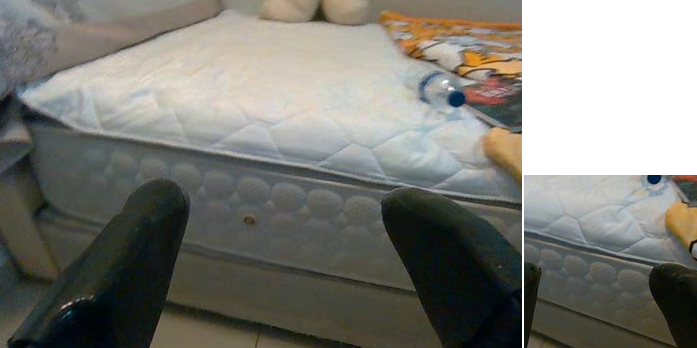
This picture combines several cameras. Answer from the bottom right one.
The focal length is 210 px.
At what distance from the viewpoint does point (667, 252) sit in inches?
14.64

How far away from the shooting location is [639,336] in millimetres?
530

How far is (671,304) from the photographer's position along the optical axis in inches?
3.51

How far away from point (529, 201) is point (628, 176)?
0.228 metres

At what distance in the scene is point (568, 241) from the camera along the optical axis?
17.55 inches

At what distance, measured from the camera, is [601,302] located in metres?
0.513

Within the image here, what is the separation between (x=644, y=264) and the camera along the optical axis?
398mm

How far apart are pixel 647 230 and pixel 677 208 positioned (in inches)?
2.25

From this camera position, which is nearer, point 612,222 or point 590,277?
point 612,222

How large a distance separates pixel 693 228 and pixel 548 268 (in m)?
0.338

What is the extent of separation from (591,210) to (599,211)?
1.8cm

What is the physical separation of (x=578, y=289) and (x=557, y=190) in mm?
241

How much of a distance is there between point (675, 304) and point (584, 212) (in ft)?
1.181

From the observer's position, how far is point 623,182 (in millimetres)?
451

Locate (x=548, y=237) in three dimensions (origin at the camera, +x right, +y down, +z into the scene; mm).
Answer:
(-140, -55, 464)

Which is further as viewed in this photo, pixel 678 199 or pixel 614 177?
pixel 614 177

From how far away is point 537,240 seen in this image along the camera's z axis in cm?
48.3

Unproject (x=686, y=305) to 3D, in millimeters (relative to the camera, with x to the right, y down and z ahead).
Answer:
(26, 15, 79)

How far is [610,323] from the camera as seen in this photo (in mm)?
550

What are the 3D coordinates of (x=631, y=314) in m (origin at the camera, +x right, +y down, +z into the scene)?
(0.046, 0.119, 0.493)
